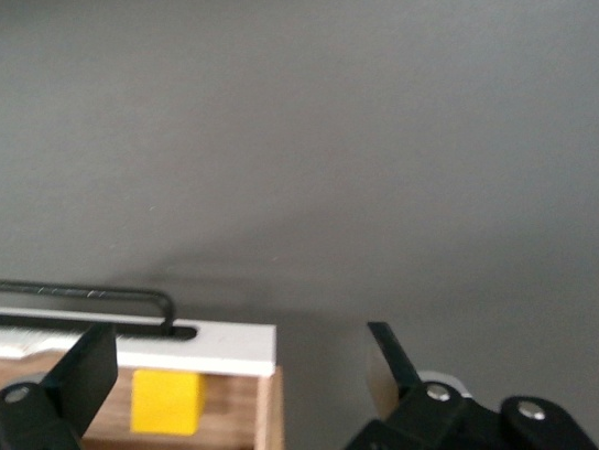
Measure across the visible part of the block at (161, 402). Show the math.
Physical size ≈ 5.4 cm
Edge pixels: (131, 401), (202, 404)
Size in the image = √((202 − 131)² + (404 − 401)²) = 71 px
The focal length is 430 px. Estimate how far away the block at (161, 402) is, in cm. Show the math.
Distance from the camera = focal length × physical size ÷ size in the image = 430 × 5.4 ÷ 71 = 32.7 cm
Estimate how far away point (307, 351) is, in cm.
49.1
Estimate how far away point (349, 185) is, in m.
0.485
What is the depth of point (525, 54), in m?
0.478
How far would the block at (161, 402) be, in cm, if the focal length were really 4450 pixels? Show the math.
Distance from the camera = focal length × physical size ÷ size in the image = 4450 × 5.4 ÷ 71 = 338.5 cm
